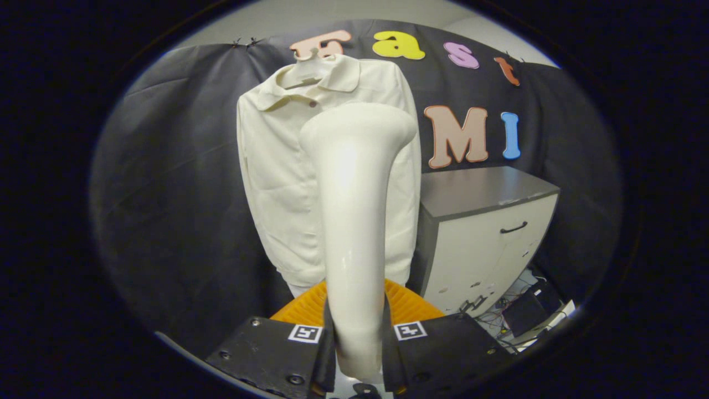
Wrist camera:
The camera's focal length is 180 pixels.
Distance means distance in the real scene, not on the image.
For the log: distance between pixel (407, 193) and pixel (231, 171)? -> Looks like 0.530 m.
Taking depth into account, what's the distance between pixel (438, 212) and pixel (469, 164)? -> The distance is about 0.546 m.
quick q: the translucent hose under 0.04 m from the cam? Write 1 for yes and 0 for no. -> There isn't a translucent hose in this view.
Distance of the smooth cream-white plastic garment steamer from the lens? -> The smooth cream-white plastic garment steamer sits about 0.092 m away.
